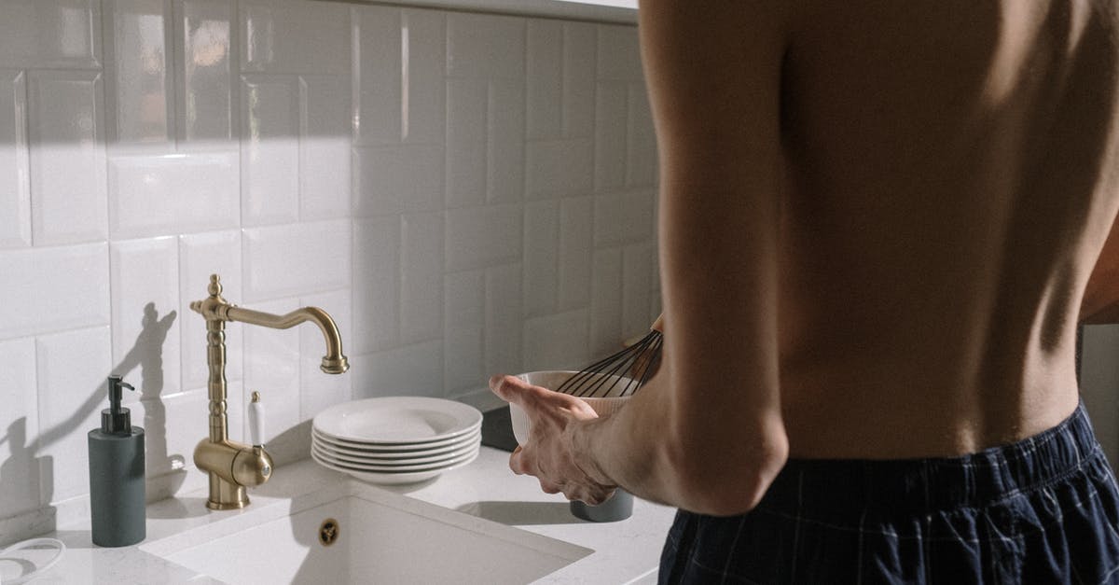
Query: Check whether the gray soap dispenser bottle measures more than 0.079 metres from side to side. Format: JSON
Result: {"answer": false}
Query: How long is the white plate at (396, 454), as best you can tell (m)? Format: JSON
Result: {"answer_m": 0.19}
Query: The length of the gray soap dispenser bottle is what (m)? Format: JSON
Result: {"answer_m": 0.18}
